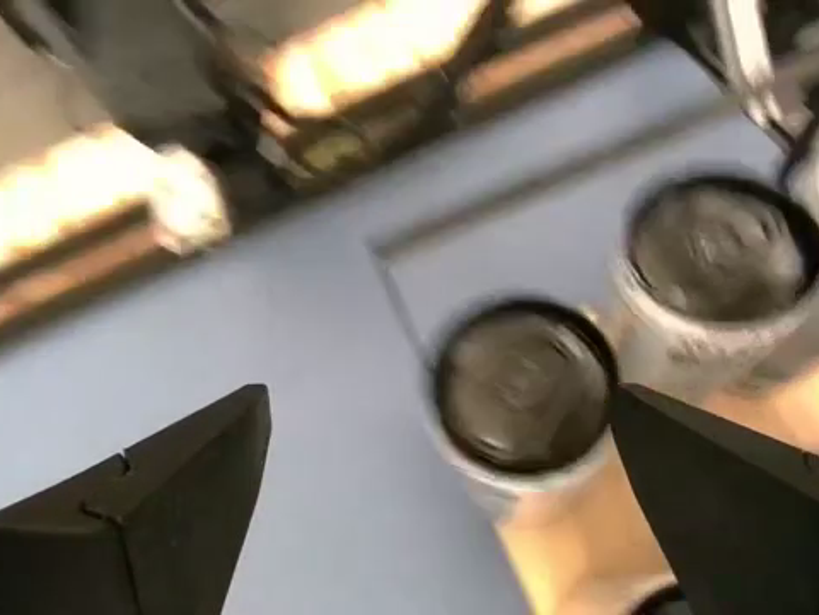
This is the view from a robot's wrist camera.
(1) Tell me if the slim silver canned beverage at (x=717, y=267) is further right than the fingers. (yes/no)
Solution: yes
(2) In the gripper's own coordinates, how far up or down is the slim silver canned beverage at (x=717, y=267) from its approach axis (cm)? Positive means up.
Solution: 1.3
